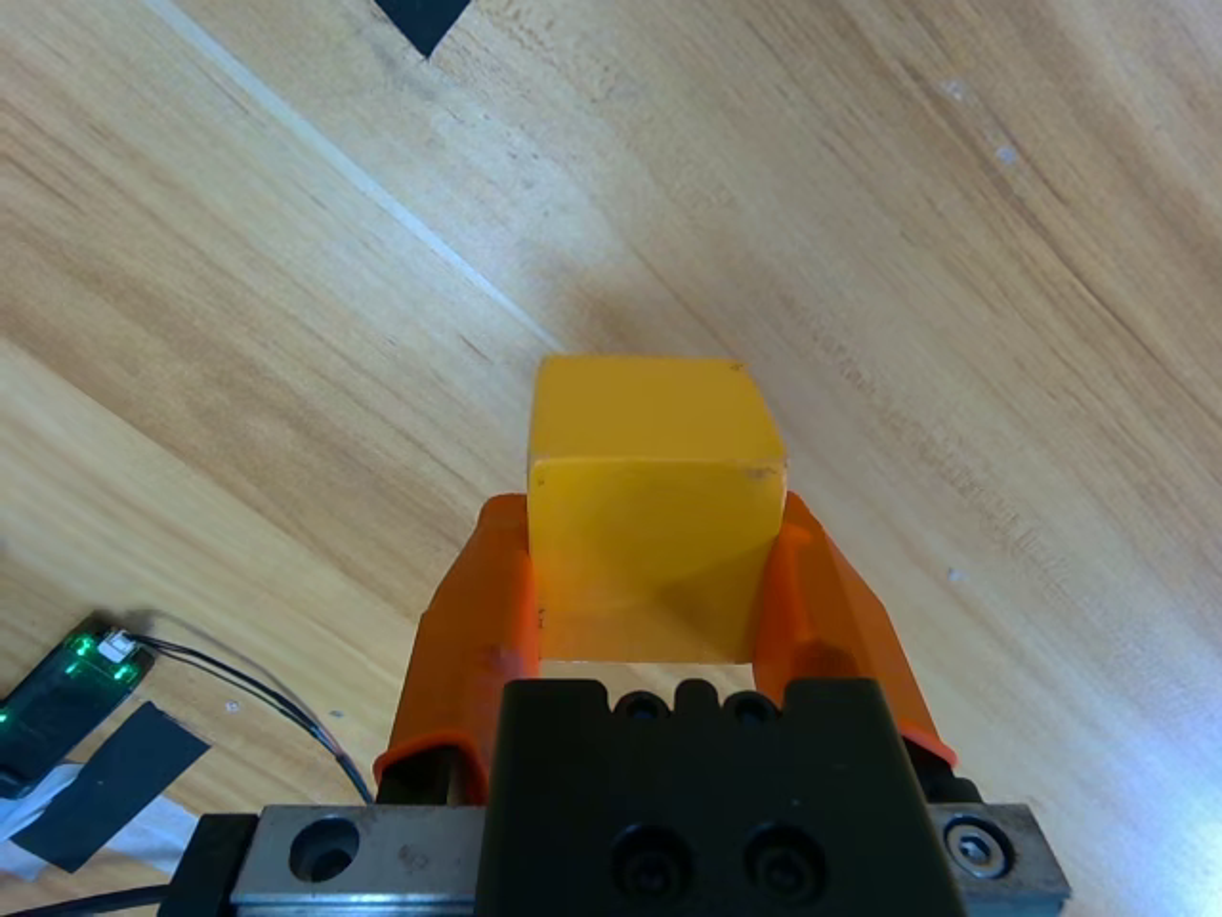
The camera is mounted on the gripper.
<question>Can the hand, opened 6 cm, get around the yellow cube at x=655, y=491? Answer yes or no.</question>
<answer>yes</answer>
